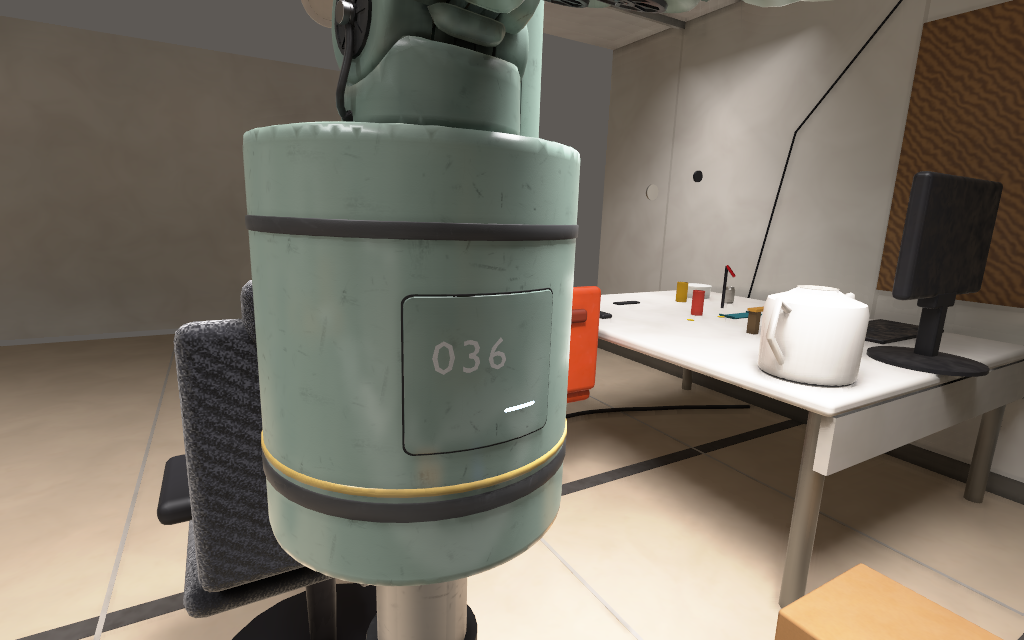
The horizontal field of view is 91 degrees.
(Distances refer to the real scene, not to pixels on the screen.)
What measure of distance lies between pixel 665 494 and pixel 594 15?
335.6cm

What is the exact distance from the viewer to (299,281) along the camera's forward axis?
0.357 metres

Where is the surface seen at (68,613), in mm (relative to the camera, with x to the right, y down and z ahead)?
(-1358, 899, 1557)

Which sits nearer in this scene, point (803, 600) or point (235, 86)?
point (803, 600)

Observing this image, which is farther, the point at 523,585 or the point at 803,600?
the point at 523,585

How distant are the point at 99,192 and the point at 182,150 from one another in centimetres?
80.2

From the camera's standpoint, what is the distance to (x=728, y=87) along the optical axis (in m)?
3.537

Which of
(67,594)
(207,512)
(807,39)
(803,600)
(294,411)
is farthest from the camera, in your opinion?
(807,39)

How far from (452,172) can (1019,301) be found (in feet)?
10.106

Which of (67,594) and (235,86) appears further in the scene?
(235,86)

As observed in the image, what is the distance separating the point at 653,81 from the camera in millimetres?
4121

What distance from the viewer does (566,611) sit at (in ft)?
5.348

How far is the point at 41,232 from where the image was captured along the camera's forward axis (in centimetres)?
452.7

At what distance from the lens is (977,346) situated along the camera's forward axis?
2191 millimetres

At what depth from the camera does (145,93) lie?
185.09 inches

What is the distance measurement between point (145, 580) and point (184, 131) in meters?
4.602

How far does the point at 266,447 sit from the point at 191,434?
52.8cm

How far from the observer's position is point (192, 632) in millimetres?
1503

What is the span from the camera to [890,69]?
2.698 m

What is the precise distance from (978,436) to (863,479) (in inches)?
20.11

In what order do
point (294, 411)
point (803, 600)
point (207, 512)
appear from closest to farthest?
point (294, 411), point (207, 512), point (803, 600)

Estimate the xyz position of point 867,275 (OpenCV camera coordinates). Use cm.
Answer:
(200.4, -25.1, 286.5)

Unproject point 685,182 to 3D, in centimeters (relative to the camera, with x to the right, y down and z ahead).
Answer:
(133.7, -105.9, 391.7)
